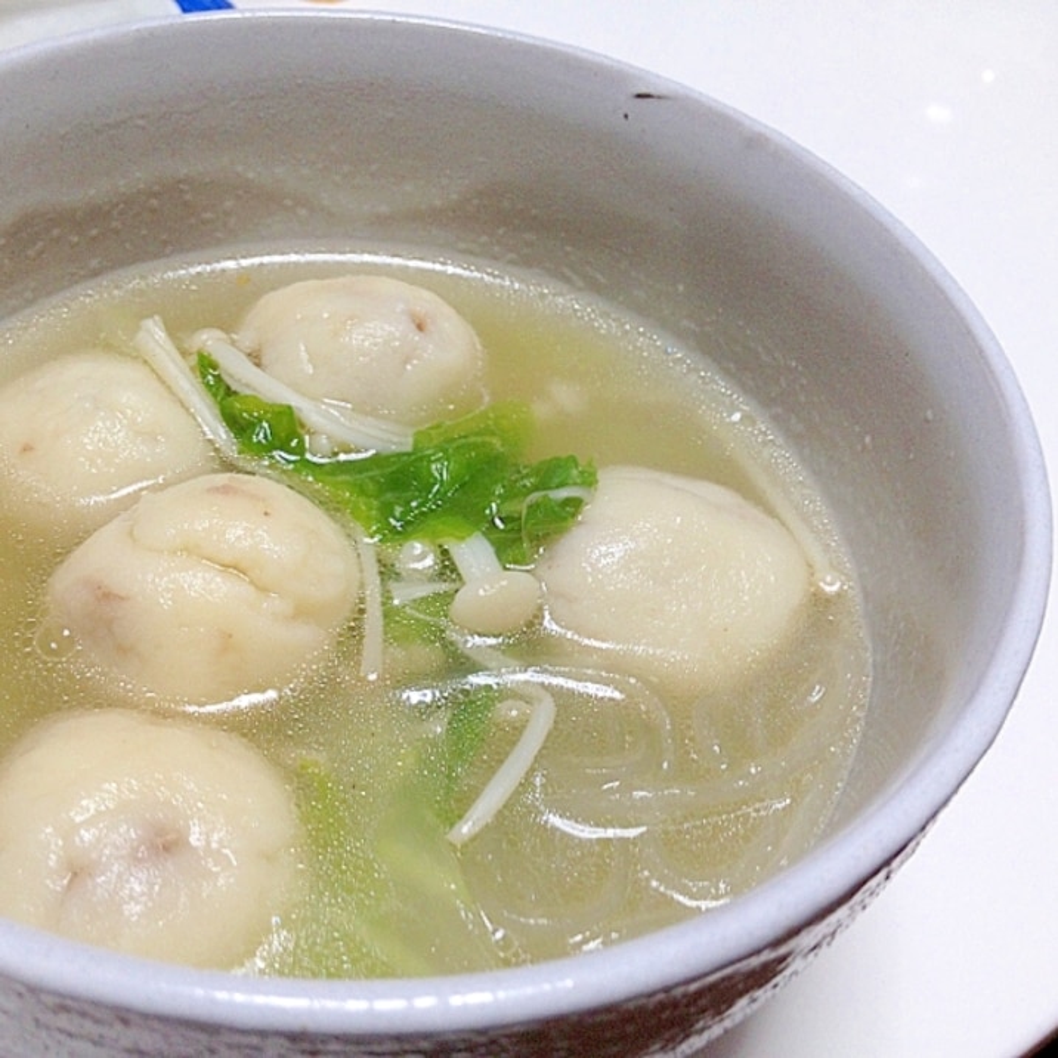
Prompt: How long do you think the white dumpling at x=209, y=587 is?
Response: 3.8 cm

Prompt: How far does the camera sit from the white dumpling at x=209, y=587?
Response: 23.2 cm

